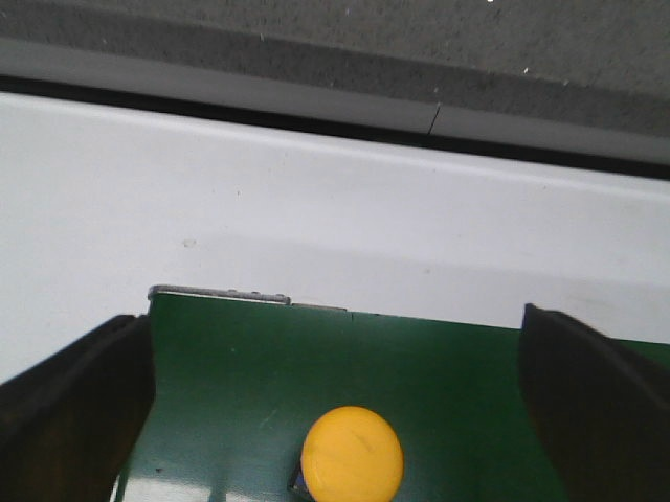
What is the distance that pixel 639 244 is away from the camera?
419 mm

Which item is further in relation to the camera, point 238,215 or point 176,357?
point 238,215

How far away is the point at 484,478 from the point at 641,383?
219 mm

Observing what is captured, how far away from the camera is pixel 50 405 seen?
0.066 m

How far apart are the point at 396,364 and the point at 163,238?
0.648ft

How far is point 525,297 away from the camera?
0.383 m

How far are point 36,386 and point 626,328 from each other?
0.402m

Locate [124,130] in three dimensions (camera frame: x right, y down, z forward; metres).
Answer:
(-0.173, -0.080, 0.423)

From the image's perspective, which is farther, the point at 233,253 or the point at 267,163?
the point at 267,163

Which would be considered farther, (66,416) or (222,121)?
(222,121)

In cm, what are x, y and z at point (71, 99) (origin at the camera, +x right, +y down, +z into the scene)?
(-22.2, -10.8, 43.6)

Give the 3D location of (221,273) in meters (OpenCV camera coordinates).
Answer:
(-0.082, 0.033, 0.367)

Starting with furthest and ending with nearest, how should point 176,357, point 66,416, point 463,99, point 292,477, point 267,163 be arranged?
point 267,163, point 463,99, point 176,357, point 292,477, point 66,416

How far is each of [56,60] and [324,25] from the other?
0.694ft

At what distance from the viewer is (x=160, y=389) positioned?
26.3cm

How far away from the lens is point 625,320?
1.251 ft

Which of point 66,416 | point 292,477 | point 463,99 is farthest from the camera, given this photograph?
point 463,99

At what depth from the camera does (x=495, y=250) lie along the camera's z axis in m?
0.402

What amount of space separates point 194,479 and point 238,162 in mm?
245

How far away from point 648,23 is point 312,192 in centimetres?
30.1

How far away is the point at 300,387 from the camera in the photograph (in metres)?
0.271

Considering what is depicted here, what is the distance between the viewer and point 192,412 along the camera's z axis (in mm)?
260

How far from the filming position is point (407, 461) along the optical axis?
0.852ft
